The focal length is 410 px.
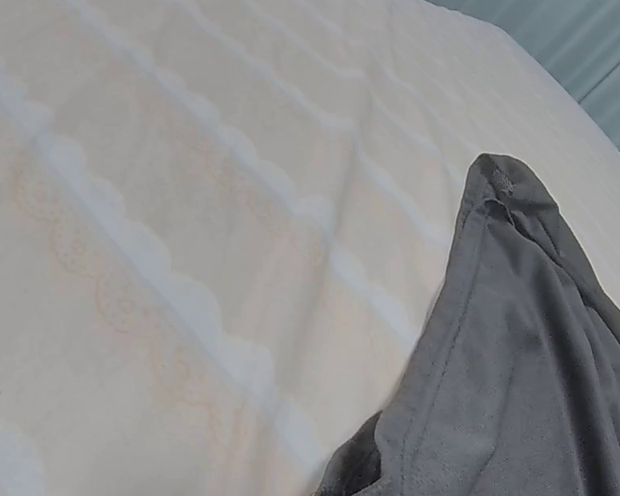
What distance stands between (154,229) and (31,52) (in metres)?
0.13

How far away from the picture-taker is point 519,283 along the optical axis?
0.23 m

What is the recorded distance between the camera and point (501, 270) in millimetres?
229

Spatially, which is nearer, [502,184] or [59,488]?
[59,488]

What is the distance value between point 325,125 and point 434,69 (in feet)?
0.89

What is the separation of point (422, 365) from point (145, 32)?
244mm

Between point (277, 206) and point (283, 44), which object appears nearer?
point (277, 206)

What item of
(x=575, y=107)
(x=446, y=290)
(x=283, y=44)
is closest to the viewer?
(x=446, y=290)

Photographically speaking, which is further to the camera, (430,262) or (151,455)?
(430,262)

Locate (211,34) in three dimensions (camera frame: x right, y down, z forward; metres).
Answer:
(-0.064, -0.142, 0.270)

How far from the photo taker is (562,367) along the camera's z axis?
19.7cm

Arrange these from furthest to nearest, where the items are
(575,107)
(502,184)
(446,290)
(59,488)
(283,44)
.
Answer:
(575,107), (283,44), (502,184), (446,290), (59,488)

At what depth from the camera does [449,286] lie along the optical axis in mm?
203

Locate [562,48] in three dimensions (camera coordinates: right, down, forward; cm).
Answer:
(84.3, -74.9, 129.7)

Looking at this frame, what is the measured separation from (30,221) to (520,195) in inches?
10.33

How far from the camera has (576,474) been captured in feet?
0.51

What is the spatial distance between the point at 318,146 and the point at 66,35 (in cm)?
15.4

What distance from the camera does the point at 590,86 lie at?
127.6 centimetres

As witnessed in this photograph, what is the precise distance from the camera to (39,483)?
9.0cm

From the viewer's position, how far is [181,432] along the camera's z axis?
113 mm

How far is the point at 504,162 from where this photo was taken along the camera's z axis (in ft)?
0.93

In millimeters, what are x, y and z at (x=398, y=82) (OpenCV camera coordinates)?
(74, -147, 363)

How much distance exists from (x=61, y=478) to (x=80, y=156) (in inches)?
4.84
